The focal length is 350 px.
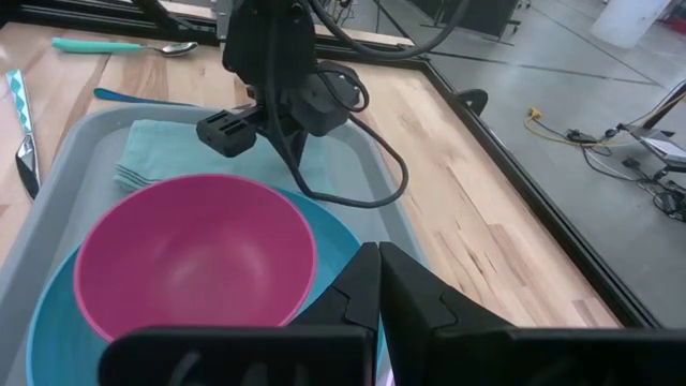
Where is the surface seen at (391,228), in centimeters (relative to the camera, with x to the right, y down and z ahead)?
(5.6, 4.0, 40.9)

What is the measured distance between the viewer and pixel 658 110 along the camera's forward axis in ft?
9.447

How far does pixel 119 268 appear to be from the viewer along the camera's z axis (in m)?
0.240

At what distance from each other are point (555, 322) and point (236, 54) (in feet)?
1.338

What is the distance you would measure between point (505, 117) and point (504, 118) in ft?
0.101

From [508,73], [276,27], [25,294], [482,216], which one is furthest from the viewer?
[508,73]

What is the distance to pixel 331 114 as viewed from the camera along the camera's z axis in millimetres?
309

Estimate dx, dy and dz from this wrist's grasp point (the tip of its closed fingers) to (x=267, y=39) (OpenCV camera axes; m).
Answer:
(-0.063, -0.125, 0.129)

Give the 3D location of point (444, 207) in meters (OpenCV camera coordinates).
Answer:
(0.133, 0.017, 0.463)

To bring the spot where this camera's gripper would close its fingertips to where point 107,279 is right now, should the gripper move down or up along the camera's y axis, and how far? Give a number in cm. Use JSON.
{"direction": "down", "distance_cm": 3.7}

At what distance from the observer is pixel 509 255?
42.9 centimetres

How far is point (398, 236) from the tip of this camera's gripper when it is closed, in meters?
0.300

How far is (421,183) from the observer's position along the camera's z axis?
48.7cm

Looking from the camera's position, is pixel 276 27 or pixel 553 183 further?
pixel 553 183

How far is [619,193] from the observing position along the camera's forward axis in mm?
2450

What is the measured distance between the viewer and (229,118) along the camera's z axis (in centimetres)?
32.9

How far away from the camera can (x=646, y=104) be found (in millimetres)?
3637

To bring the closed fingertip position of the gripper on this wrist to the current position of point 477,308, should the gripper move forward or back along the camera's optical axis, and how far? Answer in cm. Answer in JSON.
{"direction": "back", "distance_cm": 4.4}

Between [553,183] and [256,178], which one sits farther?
[553,183]

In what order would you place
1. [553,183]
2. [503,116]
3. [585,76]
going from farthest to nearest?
[585,76]
[503,116]
[553,183]

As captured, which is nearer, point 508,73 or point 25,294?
point 25,294

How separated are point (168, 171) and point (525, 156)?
8.485ft

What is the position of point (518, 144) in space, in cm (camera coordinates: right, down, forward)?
(129.0, -37.4, 256.8)

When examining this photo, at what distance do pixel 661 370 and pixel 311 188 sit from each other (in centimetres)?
39.1

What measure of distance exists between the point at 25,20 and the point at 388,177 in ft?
1.963

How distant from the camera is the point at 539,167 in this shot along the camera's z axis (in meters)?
2.412

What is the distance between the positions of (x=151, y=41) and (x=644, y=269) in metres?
2.512
